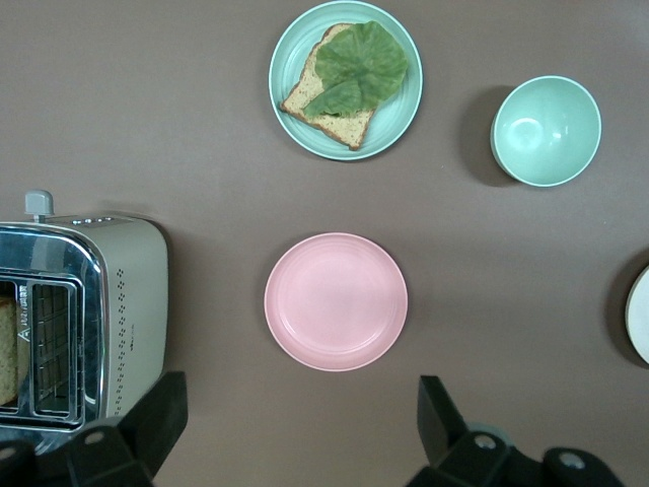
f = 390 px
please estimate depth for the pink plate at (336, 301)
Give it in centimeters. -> Roughly 56.8 cm.
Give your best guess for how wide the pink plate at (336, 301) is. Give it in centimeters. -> Roughly 20.2 cm.
